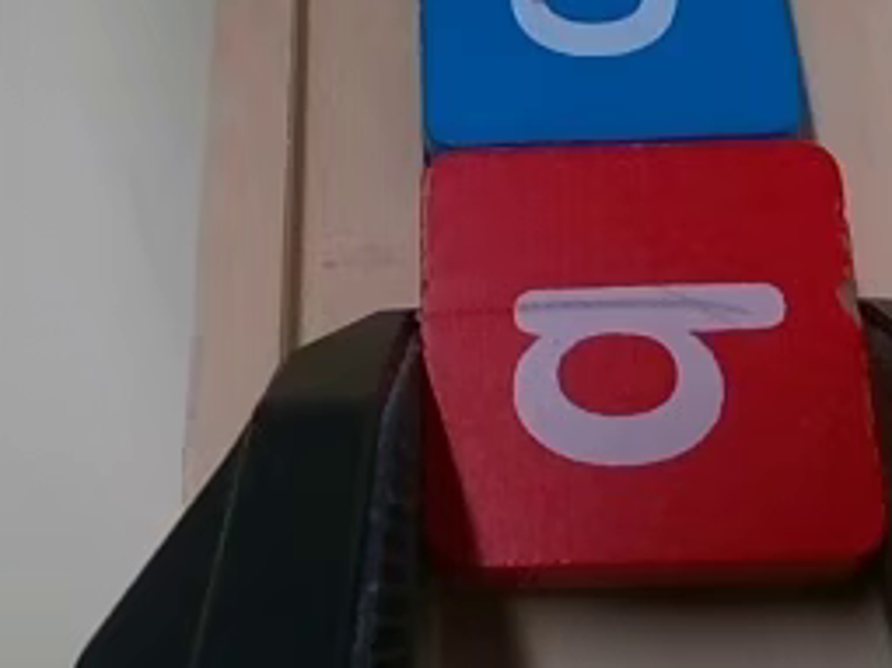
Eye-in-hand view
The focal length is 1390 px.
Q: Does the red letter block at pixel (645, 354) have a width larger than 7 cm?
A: No
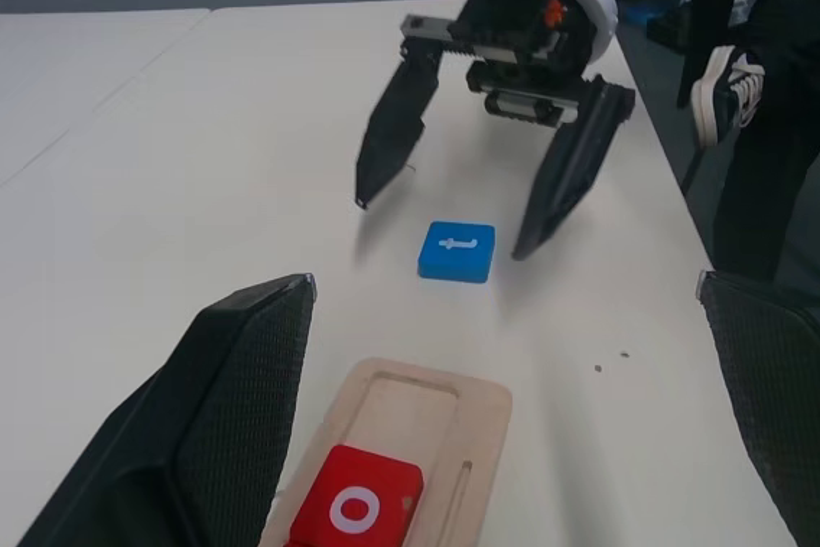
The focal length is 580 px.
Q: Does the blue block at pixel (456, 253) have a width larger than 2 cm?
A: Yes
